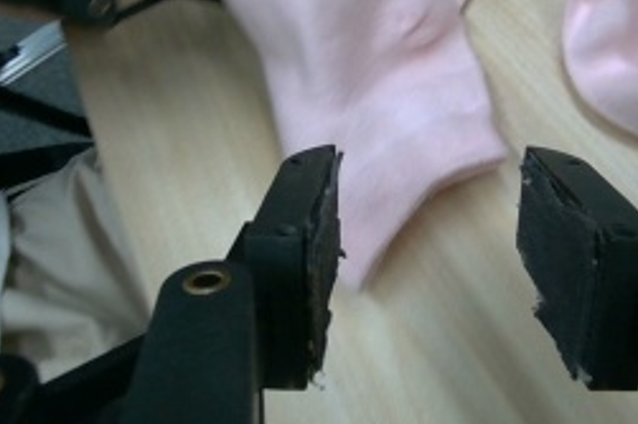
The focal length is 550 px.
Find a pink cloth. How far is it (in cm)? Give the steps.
Location: (349, 11)
Endpoints: (276, 114), (462, 32)
Span in pixels = √((462 − 276)² + (114 − 32)²) = 203 px
Real span ≈ 6.4 cm
Depth = focal length × real span ÷ span in pixels = 550 × 6.4 ÷ 203 = 17.3 cm
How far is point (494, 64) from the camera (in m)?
0.175
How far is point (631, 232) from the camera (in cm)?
6.9
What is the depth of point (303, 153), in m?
0.095
